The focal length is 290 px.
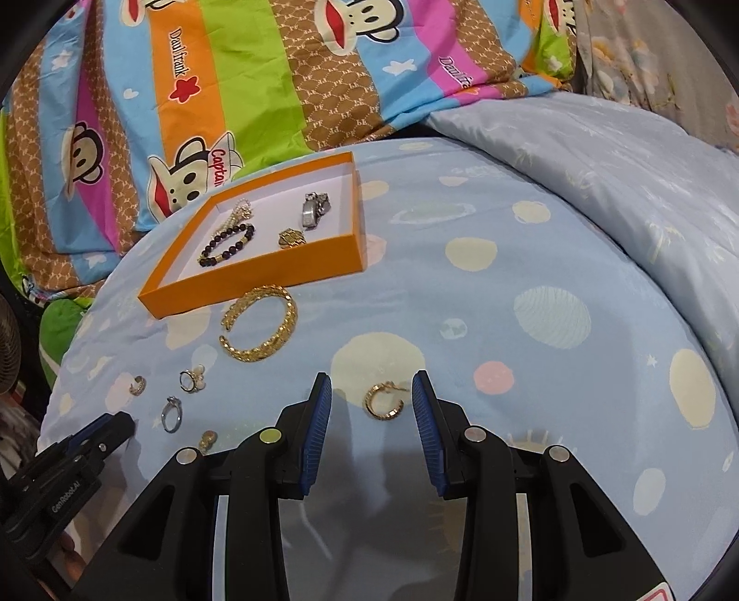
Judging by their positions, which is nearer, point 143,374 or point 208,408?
point 208,408

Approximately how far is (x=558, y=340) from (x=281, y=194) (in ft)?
1.12

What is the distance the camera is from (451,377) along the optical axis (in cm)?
13.2

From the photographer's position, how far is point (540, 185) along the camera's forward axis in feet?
0.79

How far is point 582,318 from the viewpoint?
0.13 m

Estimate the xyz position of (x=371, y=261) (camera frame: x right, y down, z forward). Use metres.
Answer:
(0.000, -0.035, 0.203)

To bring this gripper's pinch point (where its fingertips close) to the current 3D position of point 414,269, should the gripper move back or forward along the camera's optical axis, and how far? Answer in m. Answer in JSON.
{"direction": "forward", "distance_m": 0.058}

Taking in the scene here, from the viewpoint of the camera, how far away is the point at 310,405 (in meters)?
0.10

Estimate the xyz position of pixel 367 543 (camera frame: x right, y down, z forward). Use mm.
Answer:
(-2, 95, 88)

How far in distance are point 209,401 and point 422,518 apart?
0.14 meters

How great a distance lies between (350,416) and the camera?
0.13 metres

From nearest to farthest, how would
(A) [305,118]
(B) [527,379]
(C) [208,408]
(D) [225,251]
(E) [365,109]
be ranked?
(B) [527,379], (C) [208,408], (D) [225,251], (E) [365,109], (A) [305,118]

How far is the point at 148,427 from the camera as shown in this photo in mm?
142

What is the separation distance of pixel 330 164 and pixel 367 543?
1.214 ft

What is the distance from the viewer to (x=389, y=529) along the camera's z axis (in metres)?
0.09

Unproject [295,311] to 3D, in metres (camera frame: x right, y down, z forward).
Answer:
(-0.049, 0.000, 0.181)

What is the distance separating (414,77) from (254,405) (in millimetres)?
579

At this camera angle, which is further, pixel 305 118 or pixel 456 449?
pixel 305 118

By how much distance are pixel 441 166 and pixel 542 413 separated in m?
0.30

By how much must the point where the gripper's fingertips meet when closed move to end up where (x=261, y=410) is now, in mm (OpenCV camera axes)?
(-60, 17, 11)

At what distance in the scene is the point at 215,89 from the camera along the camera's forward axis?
1.223ft

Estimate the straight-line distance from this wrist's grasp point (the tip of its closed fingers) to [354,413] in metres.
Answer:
0.01

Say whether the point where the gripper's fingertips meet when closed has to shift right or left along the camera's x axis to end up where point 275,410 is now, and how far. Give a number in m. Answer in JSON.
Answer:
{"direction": "left", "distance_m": 0.051}

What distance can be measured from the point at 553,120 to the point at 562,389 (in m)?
0.43

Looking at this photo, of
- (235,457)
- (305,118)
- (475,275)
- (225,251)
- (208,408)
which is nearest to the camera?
(235,457)

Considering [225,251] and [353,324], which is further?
[225,251]

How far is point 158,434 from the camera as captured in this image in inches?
5.44
